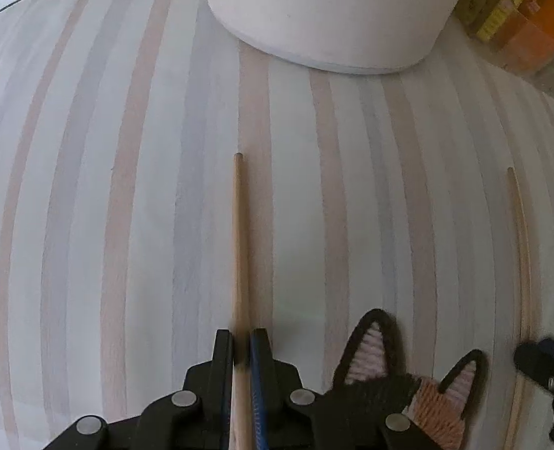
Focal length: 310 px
Is the striped table at column 46, row 228 out past 18 centimetres from the camera? Return JSON. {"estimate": false}
Could you estimate how far the spot at pixel column 64, row 250 is from the camera (centimetres)? Return JSON. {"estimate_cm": 12.2}
Please report the distance between the lens and the spot at pixel column 459, row 278. (Unit: centimetres) Return JSON. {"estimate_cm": 13.3}
